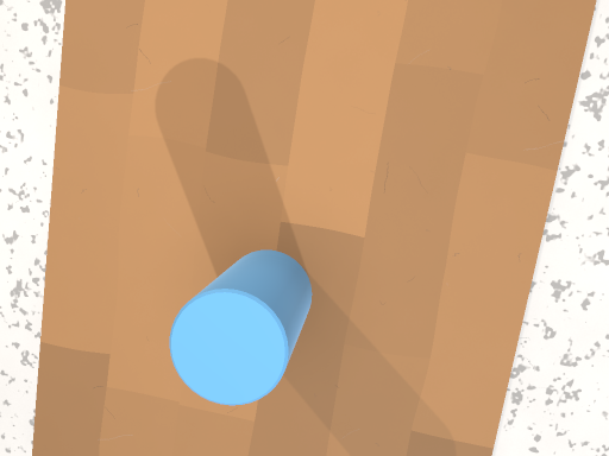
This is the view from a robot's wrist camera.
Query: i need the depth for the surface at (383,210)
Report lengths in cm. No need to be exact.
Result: 24 cm
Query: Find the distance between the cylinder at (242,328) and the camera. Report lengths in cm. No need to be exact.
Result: 18 cm
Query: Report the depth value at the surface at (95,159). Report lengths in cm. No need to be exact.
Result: 25 cm
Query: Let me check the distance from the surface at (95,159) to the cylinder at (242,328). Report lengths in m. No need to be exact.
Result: 0.13 m
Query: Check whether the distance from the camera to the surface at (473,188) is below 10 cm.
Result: nope
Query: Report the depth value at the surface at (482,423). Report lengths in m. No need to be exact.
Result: 0.25 m
